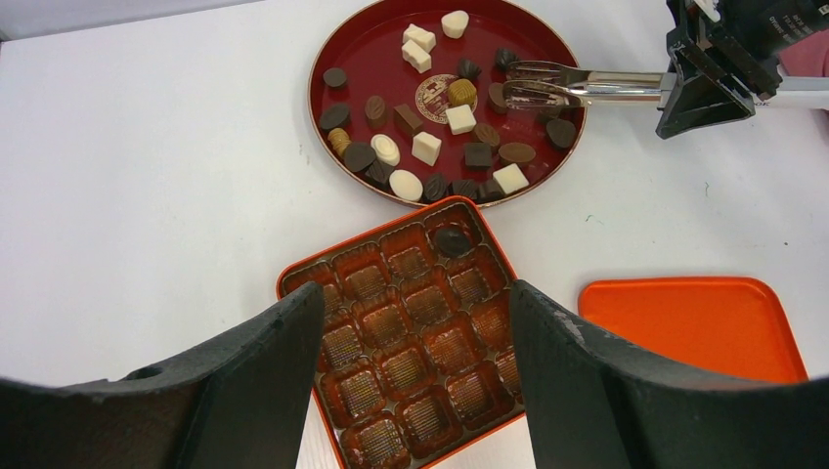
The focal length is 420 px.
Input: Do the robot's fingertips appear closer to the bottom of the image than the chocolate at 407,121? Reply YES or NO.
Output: YES.
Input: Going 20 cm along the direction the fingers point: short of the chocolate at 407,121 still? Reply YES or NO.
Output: YES
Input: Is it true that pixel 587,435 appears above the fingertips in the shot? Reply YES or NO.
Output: NO.
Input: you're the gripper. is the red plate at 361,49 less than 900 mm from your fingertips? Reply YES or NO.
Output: YES
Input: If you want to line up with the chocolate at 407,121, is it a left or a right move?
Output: The answer is left.
